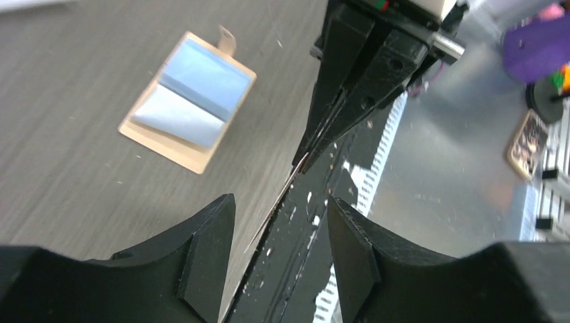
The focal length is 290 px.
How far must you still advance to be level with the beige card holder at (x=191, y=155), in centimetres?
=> about 14.9 centimetres
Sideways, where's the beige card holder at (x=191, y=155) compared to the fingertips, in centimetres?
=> left by 10.9 centimetres
